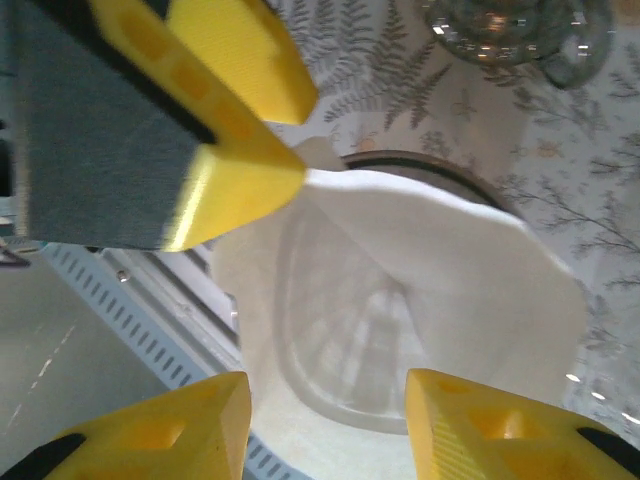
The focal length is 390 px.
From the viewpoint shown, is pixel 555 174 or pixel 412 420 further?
pixel 555 174

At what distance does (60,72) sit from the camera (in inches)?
2.54

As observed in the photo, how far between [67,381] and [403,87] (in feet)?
1.36

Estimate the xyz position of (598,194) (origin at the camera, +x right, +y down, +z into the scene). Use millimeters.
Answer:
(179, -29, 252)

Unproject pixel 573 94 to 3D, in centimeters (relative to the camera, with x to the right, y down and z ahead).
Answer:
(16.2, -9.4, 24.9)

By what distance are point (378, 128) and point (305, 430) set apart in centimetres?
21.5

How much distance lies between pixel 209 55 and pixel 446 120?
0.19 m

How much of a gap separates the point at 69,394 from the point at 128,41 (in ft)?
1.41

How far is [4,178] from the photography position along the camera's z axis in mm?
93

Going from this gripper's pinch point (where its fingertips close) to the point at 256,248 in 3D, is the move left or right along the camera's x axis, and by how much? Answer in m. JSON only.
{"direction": "left", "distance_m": 0.023}

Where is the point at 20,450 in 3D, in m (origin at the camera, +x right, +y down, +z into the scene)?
(-0.322, 0.225, 0.413)

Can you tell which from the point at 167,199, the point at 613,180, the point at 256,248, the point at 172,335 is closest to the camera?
the point at 167,199

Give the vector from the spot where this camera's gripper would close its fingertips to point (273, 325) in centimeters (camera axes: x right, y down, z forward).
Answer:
(-1.8, -0.6, 4.1)

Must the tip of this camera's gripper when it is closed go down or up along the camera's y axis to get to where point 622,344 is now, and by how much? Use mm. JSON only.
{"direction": "down", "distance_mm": 34}

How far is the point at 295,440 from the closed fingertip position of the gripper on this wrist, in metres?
0.05

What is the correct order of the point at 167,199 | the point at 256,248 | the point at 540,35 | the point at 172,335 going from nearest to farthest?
the point at 167,199 < the point at 256,248 < the point at 540,35 < the point at 172,335

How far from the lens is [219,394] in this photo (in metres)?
0.08

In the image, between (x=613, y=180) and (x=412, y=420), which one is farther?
(x=613, y=180)

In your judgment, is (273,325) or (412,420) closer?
(412,420)

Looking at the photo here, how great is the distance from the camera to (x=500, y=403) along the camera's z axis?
72 mm

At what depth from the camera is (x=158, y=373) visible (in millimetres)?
356

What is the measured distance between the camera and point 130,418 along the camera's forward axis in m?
0.07

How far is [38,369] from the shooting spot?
39.5 cm

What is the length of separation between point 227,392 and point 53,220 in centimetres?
5.6

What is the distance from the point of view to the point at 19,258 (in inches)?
15.11

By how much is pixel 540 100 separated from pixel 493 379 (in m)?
0.20

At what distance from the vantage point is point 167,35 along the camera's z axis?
0.08 meters
